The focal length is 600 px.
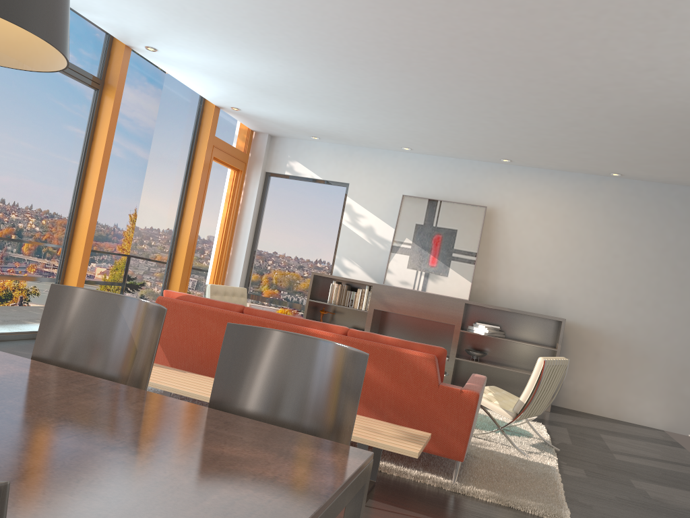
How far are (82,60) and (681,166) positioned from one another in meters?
6.68

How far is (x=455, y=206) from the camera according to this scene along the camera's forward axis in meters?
8.43

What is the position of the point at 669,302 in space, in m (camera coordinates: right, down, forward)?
(4.18, 0.63, 7.70)

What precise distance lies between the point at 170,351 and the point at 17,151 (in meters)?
2.66

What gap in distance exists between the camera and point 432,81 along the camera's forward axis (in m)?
5.68

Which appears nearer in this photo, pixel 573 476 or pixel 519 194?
pixel 573 476

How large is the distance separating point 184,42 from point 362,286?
4220 mm

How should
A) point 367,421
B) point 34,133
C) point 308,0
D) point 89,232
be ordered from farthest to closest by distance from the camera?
point 89,232, point 34,133, point 308,0, point 367,421

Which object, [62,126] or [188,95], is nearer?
[62,126]

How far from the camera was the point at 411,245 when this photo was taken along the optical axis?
27.7 feet

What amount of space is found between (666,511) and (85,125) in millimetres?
6155

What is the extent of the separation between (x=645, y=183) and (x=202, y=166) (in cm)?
592

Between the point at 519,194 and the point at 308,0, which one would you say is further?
the point at 519,194

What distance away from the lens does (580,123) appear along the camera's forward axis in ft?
19.9

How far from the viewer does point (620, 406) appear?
7753 millimetres

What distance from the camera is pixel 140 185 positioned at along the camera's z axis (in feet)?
23.6

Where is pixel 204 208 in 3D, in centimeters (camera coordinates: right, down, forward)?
(-200, -65, 852)

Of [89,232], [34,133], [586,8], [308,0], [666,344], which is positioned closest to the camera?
[586,8]

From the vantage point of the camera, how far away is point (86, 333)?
2.14 m

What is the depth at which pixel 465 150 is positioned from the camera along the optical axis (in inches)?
318

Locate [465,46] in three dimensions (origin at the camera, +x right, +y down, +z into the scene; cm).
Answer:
(96, -164, 474)

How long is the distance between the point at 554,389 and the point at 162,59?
5.23 metres

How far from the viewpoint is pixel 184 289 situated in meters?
8.20
